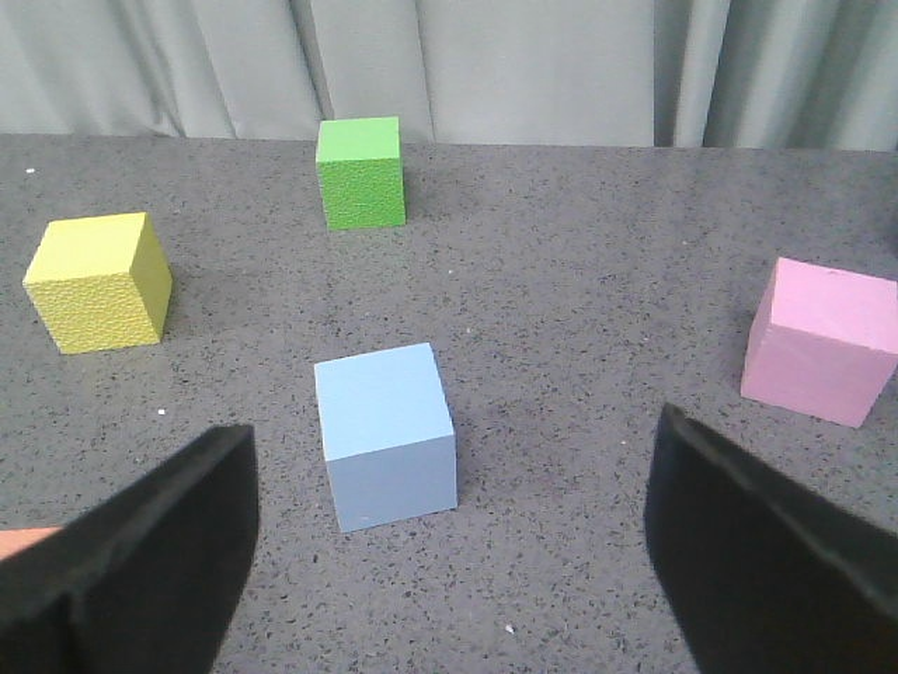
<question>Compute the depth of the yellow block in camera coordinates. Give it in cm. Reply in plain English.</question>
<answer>From where the picture was taken, the yellow block is about 40.7 centimeters away.</answer>
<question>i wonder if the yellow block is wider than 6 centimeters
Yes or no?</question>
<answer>Yes</answer>
